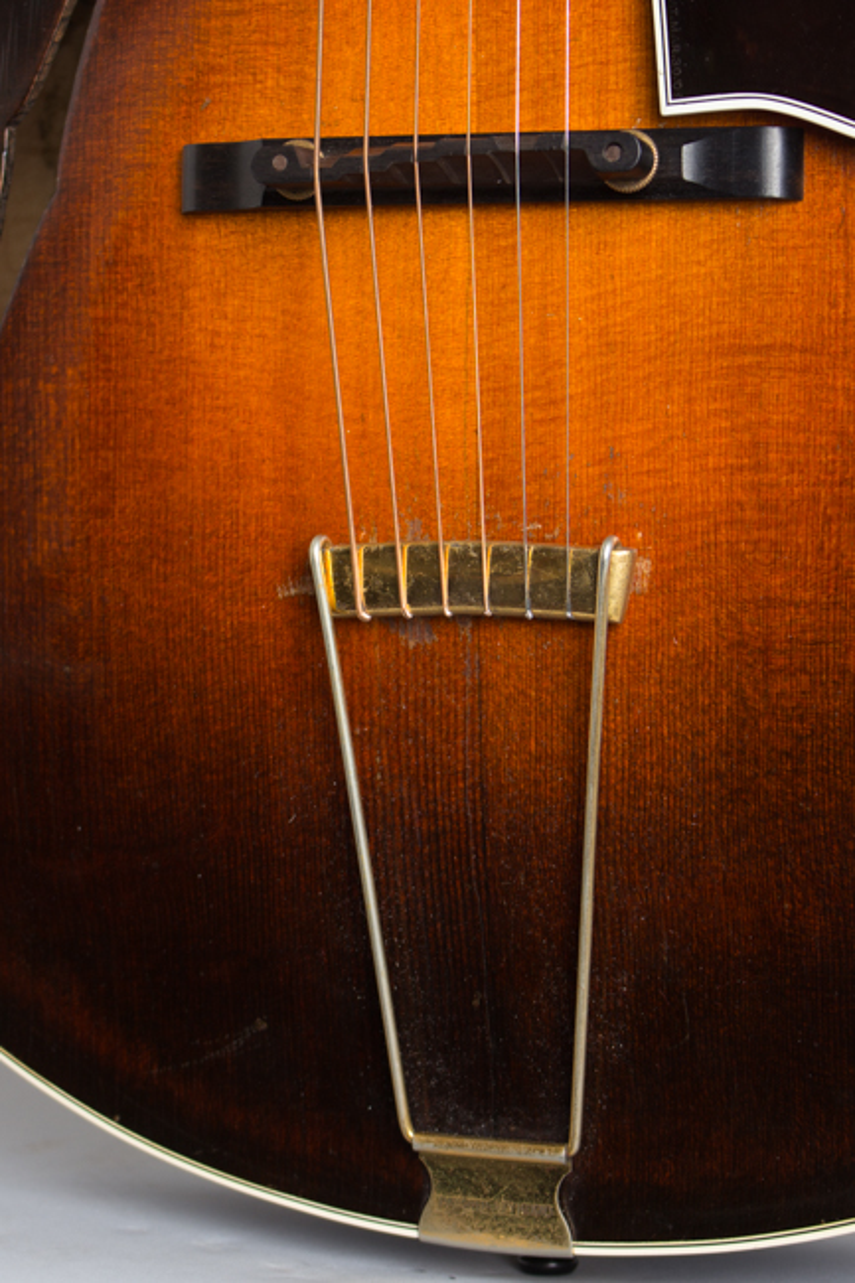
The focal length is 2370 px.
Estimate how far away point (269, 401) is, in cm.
57.0
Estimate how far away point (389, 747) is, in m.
0.563
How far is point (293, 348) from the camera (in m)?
0.568
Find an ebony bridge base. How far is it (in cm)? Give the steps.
Location: (496, 168)
Edge pixels: (182, 180), (798, 162)
Size in pixels = √((798 - 182)² + (180 - 162)²) = 616 px
Physical size ≈ 14.2 cm
Depth = focal length × physical size / size in pixels = 2370 × 14.2 / 616 = 54.6 cm
